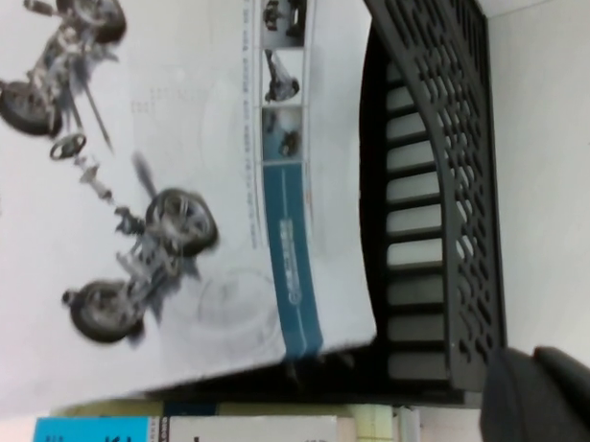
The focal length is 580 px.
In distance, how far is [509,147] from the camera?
0.385 metres

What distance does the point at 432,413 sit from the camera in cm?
36.3

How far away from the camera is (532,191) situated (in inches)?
14.54

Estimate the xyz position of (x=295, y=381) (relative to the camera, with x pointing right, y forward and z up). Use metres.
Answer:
(0.000, 0.300, -0.083)

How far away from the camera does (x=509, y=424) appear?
9.6 centimetres

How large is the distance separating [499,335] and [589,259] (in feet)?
0.225

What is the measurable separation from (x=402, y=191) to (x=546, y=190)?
9.1 cm

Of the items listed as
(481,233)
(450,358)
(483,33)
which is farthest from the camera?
(483,33)

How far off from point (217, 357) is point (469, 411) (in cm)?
17.0

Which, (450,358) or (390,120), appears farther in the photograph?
(390,120)

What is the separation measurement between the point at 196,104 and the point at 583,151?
240mm

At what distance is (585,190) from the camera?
35.2cm

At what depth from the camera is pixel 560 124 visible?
37.2cm

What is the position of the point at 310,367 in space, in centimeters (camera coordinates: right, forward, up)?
(0.8, 31.1, -7.9)

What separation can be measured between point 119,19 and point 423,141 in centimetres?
22.9

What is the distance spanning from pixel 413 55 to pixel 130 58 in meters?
0.123

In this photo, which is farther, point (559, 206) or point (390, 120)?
point (390, 120)

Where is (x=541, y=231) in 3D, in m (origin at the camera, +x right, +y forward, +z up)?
(0.151, 0.359, -0.007)

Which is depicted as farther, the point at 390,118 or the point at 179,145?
the point at 390,118

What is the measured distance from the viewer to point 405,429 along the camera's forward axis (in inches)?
11.86

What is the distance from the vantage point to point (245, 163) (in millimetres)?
281

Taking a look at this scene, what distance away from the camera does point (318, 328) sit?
0.300 meters

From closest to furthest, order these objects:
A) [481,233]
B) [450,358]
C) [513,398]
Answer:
[513,398], [450,358], [481,233]
